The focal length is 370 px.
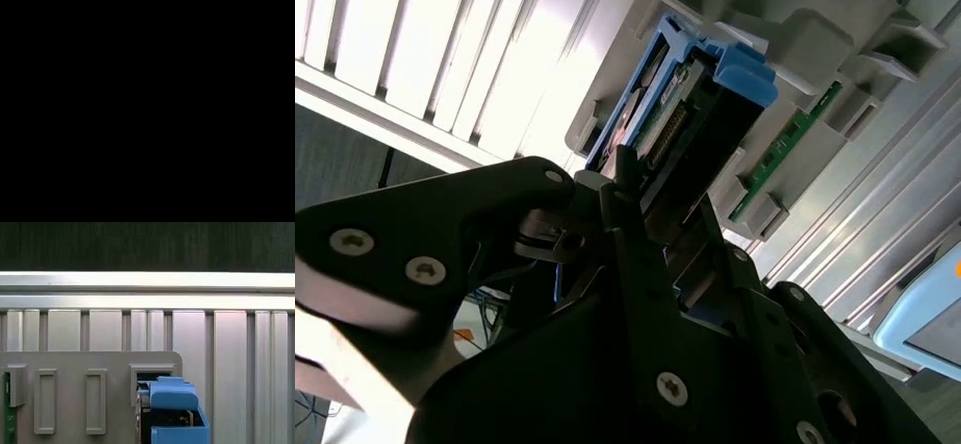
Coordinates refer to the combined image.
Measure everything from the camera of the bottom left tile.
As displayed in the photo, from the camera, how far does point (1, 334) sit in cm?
35.5

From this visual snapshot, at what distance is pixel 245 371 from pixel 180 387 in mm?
234

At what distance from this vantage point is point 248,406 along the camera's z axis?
0.355m

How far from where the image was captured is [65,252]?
3.904 ft

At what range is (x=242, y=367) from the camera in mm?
354

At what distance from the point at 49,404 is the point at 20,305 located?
0.098 m

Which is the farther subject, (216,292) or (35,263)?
(35,263)

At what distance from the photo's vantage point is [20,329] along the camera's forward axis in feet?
1.154

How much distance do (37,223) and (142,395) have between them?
1.170 meters

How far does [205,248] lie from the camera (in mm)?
1197

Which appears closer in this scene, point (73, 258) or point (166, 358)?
point (166, 358)

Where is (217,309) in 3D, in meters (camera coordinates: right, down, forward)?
(0.066, -0.022, 0.359)

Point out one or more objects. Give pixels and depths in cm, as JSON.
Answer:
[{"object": "green module", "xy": [10, 438], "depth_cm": 32.3}]

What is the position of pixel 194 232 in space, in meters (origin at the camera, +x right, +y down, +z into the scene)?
(0.149, -0.314, 1.200)

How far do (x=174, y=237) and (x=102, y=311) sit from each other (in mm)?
897

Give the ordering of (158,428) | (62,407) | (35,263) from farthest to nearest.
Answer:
(35,263)
(62,407)
(158,428)

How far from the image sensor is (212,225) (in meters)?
1.203

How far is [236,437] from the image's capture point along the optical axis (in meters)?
0.350
